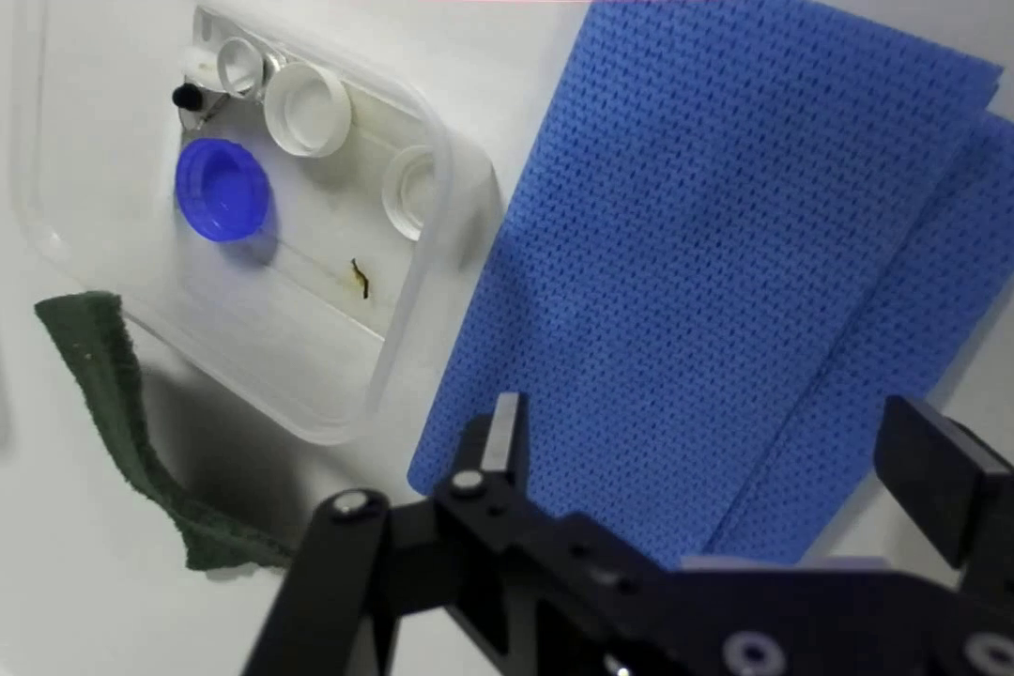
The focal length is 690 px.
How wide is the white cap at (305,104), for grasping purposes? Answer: ~3.3cm
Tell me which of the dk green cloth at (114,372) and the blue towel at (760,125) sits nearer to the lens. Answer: the blue towel
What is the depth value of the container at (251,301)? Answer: ~29.4cm
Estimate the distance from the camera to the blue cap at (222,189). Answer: ~27.5cm
